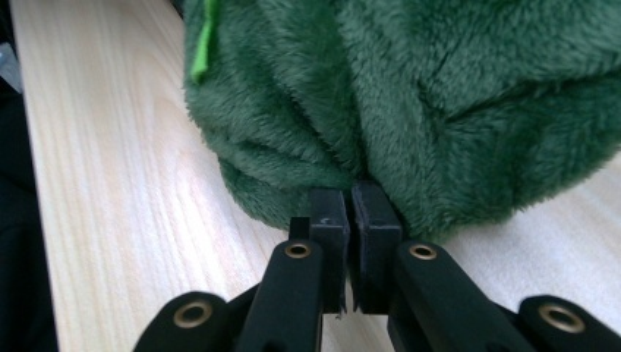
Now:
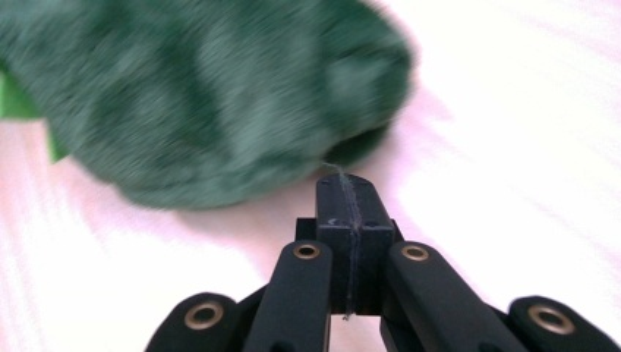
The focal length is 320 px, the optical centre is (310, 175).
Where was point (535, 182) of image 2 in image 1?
out of view
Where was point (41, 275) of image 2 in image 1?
[138, 251]
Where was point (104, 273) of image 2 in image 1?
[208, 265]
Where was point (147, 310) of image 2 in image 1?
hidden
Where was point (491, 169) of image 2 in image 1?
out of view
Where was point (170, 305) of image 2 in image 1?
hidden
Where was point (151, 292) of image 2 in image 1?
hidden
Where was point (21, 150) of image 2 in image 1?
[123, 103]
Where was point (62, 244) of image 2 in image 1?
[161, 219]
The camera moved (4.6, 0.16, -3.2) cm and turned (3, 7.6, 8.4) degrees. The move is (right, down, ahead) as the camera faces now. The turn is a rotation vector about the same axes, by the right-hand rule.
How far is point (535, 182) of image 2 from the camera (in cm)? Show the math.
Match in image 1: out of view, so can't triangulate
Estimated depth ≈ 14.0 cm
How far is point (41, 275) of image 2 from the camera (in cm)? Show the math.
Match in image 1: (138, 251)
Lens distortion: small
Without the rotation = (138, 251) rotated by (-3, -7.6, -8.4) degrees = (91, 307)
Disparity in x = 91 - 41 = 50 px
Pixels from centre = 91 - 310 = -219 px
Depth = (focal length * move right - pixels from centre * move ahead) / disparity = (320 * 4.6 - (-219) * (-3.2)) / 50 = (1472 - 700.8) / 50 = 771.2 / 50 = 15.4 cm
